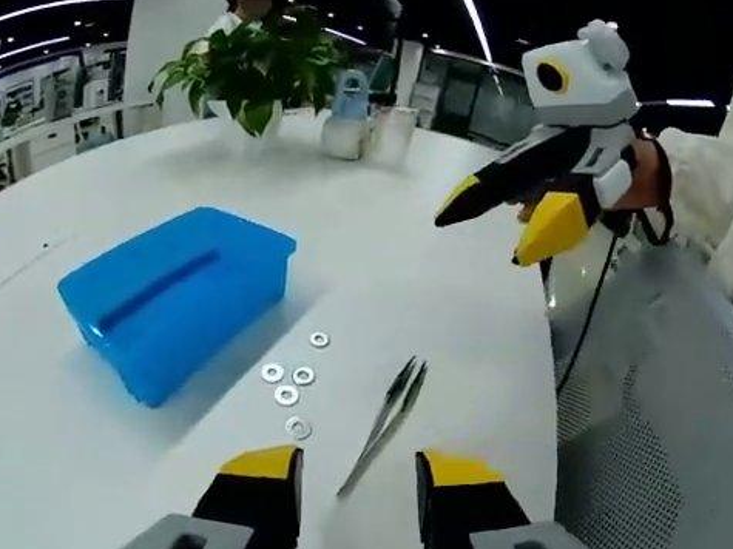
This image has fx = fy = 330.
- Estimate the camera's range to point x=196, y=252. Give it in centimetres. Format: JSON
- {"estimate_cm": 28.9}
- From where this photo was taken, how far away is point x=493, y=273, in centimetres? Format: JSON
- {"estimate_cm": 38.0}
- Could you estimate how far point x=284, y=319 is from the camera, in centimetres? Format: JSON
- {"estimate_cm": 25.6}
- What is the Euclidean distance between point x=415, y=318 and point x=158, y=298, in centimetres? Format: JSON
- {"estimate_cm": 22.9}
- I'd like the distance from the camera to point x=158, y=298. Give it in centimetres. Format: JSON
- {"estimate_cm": 24.0}
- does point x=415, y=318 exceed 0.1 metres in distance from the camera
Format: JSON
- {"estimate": true}
